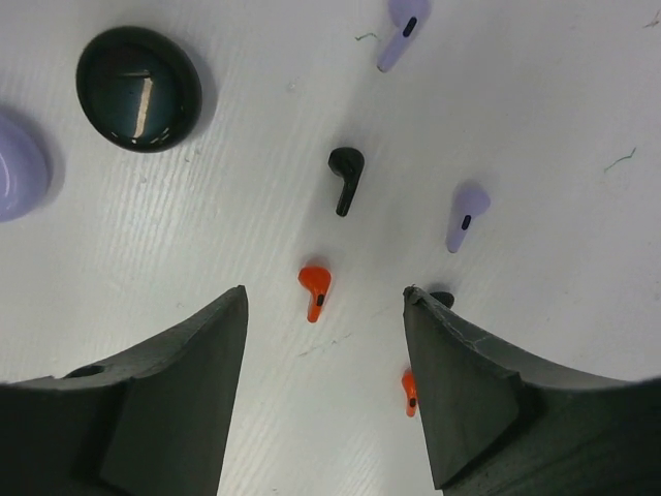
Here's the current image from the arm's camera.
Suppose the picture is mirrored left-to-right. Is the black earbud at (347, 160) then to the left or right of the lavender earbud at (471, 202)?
right
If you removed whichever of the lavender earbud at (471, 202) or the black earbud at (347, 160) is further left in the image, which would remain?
the lavender earbud
